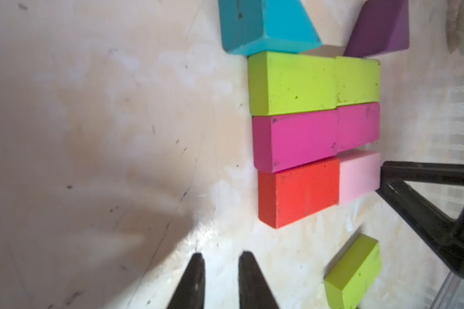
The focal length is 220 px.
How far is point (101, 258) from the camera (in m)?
0.088
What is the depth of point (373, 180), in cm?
17.6
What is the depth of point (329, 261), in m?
0.178
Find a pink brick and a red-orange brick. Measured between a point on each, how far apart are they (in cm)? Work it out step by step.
Pink brick: at (293, 139), depth ≈ 12.2 cm
Red-orange brick: at (297, 191), depth ≈ 12.8 cm
Offset in the image plane ≈ 2.8 cm
Depth offset = 12.8 − 12.2 = 0.6 cm
Distance = √(offset in the image plane² + depth offset²) = √(2.8² + 0.6²) = 2.9 cm
